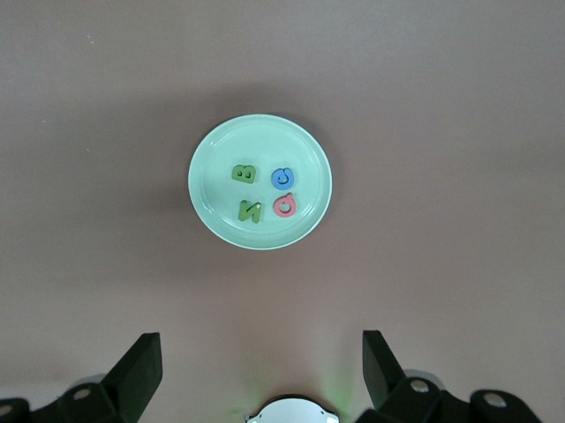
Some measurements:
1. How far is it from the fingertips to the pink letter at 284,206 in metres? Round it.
0.35 meters
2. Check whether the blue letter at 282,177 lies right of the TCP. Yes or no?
yes
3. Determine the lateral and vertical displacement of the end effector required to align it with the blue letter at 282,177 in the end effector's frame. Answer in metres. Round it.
right: 0.01 meters, up: 0.07 meters
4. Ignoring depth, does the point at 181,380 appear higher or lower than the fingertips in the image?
lower
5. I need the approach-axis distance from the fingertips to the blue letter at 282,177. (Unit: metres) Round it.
0.33 meters
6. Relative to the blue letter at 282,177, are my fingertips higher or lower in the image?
lower
